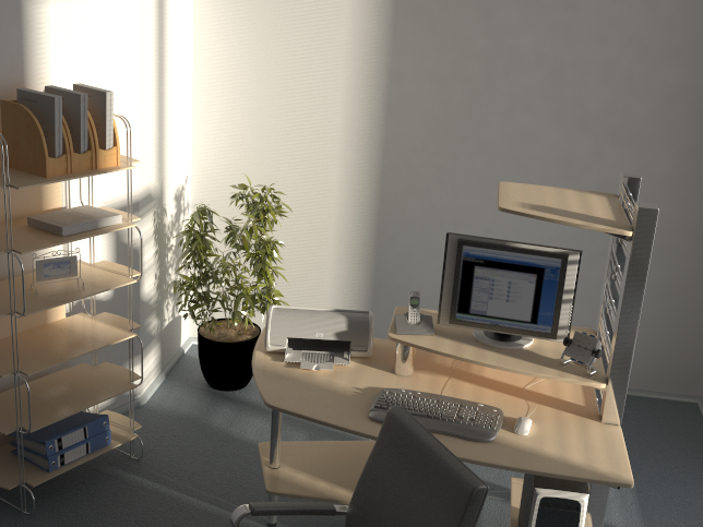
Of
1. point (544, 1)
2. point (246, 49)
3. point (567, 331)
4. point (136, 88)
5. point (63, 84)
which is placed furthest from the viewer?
point (246, 49)

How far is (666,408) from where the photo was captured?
530cm

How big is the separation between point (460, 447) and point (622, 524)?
4.37ft

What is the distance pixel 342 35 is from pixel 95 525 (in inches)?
106

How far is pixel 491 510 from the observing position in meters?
4.25

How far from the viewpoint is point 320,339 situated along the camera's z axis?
3972 millimetres

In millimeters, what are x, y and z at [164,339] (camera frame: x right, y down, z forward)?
(-1003, 412, 5308)

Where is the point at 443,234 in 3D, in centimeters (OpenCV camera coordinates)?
(51, -16, 534)

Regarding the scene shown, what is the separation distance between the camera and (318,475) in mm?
3926

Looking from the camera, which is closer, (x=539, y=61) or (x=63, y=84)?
(x=63, y=84)

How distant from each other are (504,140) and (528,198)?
61.7 inches

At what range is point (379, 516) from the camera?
2.77 meters

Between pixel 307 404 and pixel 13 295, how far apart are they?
3.95ft

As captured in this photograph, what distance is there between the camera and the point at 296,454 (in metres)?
4.07

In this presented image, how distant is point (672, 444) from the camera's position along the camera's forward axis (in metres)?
4.91

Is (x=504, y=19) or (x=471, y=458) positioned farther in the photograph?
(x=504, y=19)

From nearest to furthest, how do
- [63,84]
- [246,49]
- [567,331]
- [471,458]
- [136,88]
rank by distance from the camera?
[471,458], [567,331], [63,84], [136,88], [246,49]

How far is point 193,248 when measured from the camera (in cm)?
483

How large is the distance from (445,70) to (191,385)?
84.5 inches

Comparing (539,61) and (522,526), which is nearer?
(522,526)

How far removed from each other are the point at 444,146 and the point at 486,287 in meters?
1.65

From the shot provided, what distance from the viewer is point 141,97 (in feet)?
15.0

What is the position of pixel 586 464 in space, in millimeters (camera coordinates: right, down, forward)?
(798, 683, 3229)
